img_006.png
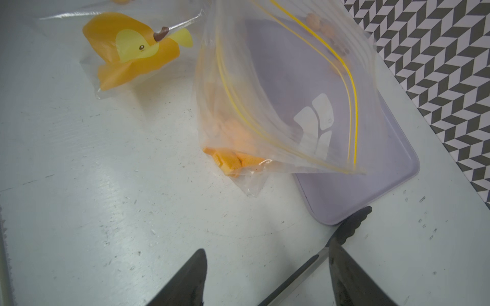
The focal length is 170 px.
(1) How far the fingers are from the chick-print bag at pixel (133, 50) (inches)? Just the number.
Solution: 10.3
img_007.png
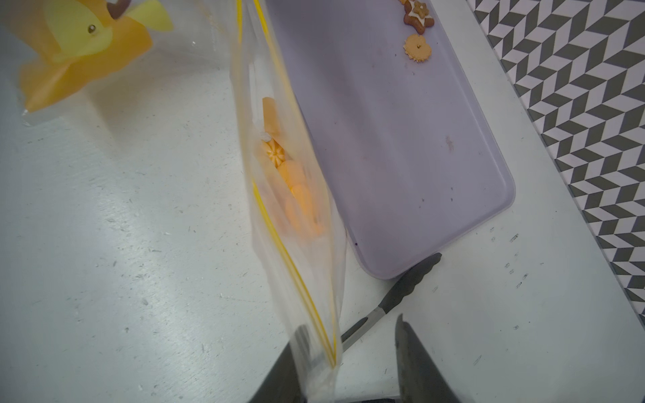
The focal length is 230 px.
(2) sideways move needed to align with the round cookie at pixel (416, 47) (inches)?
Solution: right 5.3
